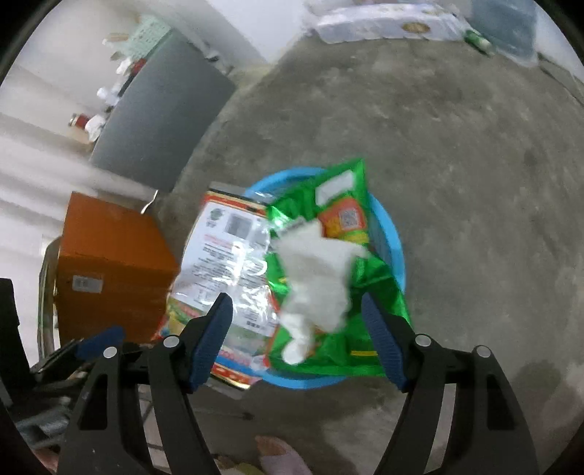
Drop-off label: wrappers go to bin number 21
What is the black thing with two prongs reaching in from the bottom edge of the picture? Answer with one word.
Gripper
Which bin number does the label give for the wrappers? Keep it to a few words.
Bin number 21
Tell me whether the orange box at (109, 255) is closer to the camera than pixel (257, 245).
No.
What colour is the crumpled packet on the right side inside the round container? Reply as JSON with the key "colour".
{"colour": "green"}
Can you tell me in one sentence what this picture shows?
Several crumpled packets and wrappers sit in a round container on a speckled grey surface, with other items along the left side and at the top.
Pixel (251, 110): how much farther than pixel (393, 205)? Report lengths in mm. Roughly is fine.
303 millimetres.
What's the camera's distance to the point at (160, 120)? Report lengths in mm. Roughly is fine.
647 millimetres.
